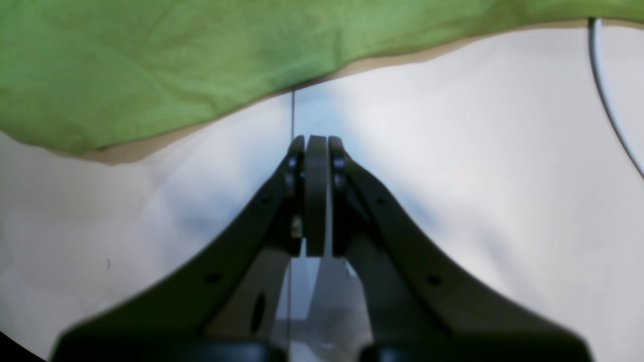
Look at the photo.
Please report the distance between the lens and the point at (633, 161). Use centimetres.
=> 13 centimetres
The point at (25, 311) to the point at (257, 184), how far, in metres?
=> 0.24 metres
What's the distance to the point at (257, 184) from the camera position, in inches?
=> 7 inches
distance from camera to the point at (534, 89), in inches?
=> 6 inches
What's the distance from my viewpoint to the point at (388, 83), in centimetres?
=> 16 centimetres
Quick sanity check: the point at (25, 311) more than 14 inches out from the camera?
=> no
